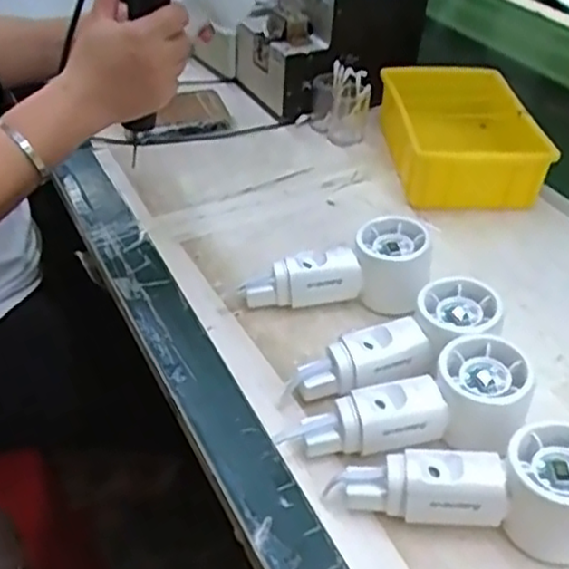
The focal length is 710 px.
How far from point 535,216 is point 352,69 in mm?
264

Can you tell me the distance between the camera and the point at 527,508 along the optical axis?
1.313 ft

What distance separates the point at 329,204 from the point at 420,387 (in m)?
0.284

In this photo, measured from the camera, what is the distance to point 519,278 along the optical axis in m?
0.602

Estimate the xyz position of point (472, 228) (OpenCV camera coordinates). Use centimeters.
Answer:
(17.4, -5.2, 65.8)

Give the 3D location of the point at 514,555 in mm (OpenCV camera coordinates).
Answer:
(131, 154, 412)

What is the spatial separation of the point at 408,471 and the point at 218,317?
0.212 meters

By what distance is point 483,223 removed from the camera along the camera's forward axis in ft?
2.179

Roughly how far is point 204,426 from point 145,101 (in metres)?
0.315

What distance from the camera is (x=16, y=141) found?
1.888 ft

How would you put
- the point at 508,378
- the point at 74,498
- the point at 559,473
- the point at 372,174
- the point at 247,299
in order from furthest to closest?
the point at 74,498 → the point at 372,174 → the point at 247,299 → the point at 508,378 → the point at 559,473

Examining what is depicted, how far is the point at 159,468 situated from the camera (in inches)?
46.43

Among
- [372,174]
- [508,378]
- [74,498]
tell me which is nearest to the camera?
[508,378]

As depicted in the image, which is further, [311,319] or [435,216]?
[435,216]

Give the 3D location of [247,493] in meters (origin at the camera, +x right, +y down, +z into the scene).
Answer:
(-0.022, 0.127, 0.433)

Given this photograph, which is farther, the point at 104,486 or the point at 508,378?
the point at 104,486

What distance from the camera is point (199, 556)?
1.106 m

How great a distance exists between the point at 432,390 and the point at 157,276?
0.260 metres

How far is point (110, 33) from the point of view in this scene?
58.9cm

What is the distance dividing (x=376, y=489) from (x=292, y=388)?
10.0 cm

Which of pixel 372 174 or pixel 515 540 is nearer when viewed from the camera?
pixel 515 540

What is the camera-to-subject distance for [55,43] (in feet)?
2.571

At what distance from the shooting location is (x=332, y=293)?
0.555 m
